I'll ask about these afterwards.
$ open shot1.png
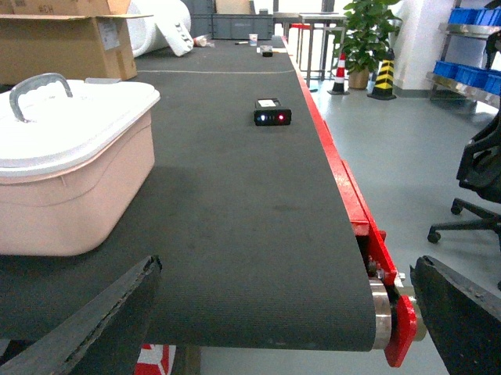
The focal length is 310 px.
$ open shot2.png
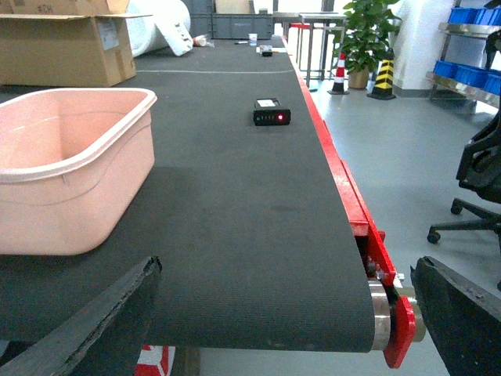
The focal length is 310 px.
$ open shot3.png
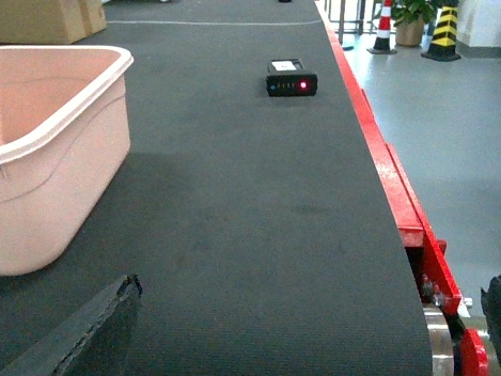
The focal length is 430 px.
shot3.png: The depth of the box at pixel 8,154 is 31.0 cm.
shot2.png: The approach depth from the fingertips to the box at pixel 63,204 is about 21.2 cm.
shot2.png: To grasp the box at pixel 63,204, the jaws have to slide left.
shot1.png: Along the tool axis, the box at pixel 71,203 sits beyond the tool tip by 21.7 cm.
